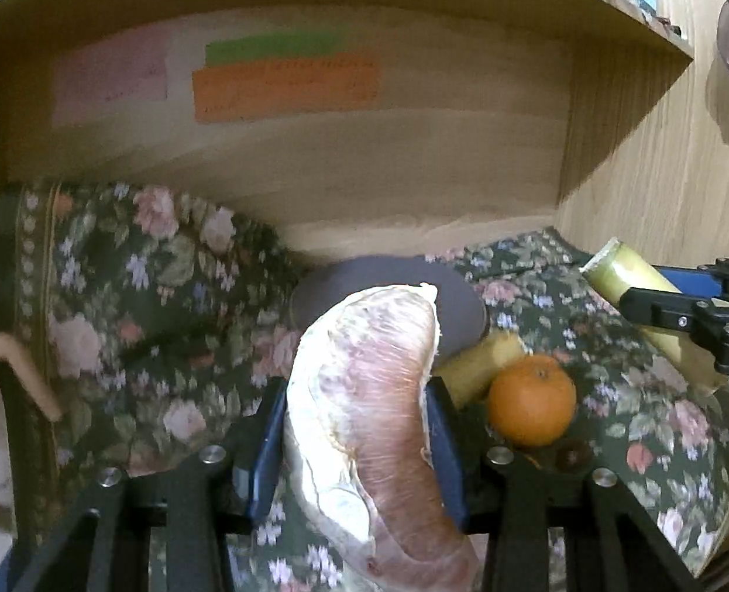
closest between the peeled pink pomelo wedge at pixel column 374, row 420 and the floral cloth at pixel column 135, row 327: the peeled pink pomelo wedge
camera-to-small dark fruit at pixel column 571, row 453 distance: 21.4 cm
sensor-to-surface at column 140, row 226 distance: 25.4 cm
